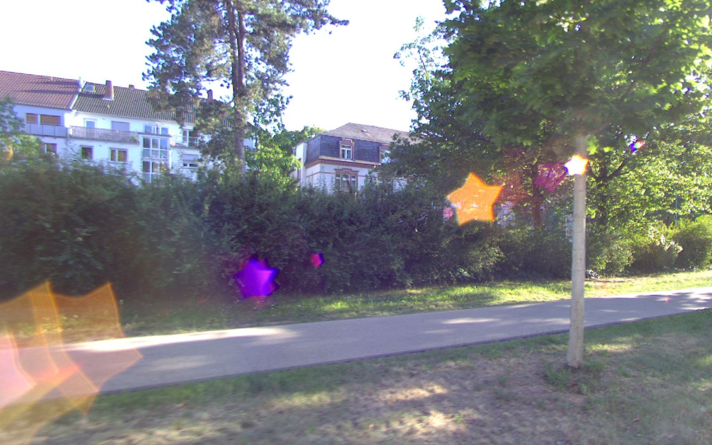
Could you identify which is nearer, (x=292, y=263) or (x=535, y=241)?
(x=292, y=263)

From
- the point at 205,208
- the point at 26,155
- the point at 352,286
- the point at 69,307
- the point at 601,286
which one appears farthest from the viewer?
the point at 26,155

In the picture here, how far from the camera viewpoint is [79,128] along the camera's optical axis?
44431 millimetres

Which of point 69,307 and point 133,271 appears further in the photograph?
point 133,271

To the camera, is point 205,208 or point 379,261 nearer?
point 205,208

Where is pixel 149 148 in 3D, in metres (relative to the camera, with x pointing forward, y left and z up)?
(48.96, 22.61, 7.83)

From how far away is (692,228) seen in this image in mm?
15623

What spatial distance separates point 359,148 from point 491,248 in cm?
4482

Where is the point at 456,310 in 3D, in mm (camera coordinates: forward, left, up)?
(8463, -2031, -1706)

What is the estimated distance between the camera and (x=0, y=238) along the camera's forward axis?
646 cm

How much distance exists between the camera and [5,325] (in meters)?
6.78

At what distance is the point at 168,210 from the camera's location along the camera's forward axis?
8.48m

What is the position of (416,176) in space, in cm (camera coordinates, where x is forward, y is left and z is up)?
(1278, -184, 131)

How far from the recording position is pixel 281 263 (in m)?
7.75

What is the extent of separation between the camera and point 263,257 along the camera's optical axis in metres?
7.74

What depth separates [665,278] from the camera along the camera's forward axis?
45.0ft

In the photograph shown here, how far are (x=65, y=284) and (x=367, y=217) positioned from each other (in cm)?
568

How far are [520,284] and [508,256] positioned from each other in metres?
0.80

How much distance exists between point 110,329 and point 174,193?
233 cm

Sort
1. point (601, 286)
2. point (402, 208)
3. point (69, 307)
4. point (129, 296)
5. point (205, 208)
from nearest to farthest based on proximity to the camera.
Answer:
point (69, 307) → point (129, 296) → point (205, 208) → point (402, 208) → point (601, 286)

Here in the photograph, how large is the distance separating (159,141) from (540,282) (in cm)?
4344

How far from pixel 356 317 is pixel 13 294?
5180mm

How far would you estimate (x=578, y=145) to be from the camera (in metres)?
3.56
